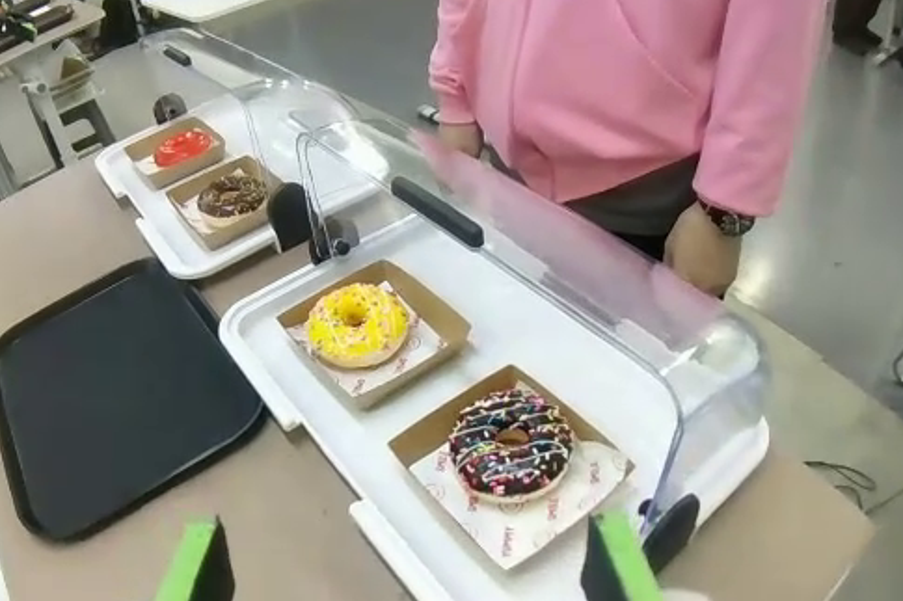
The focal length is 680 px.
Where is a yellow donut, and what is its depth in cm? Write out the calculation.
Position in the image: (356, 328)
Opposite edges: (308, 325), (408, 325)
Size in the image = 408 - 308 = 100 px
Physical size ≈ 9.4 cm
Depth = focal length · physical size / size in the image = 680 · 9.4 / 100 = 63.9 cm
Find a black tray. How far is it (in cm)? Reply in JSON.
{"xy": [116, 389], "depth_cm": 69.2}
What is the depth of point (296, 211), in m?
0.753
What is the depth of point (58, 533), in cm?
55.8
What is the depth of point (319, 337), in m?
0.607
